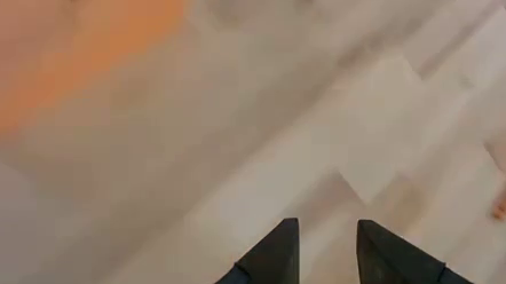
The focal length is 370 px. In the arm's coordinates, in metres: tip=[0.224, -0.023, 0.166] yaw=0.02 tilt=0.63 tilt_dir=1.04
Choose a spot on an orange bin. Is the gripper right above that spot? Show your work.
Orange bin: pixel (24, 40)
Going straight down, the gripper lands at: (224, 236)
Gap right in the picture ≈ -0.137 m
Gap up in the picture ≈ 0.128 m
Picture right, in the arm's axes = (cos(yaw), sin(yaw)) = (cos(0.02), sin(0.02)) = (1.000, 0.020)
Picture up, in the arm's axes = (-sin(yaw), cos(yaw)) = (-0.020, 1.000)
Move = gap right × picture right + gap up × picture up = -0.137 × (1.000, 0.020) + 0.128 × (-0.020, 1.000) = (-0.140, 0.125) m
New position = tip + move = (0.224, -0.023) + (-0.140, 0.125) = (0.084, 0.102) m
Length of the move = √((-0.140)² + 0.125²) = 0.188 m
Lined up (within 0.02 m)? 0.188 ≥ 0.02, so no
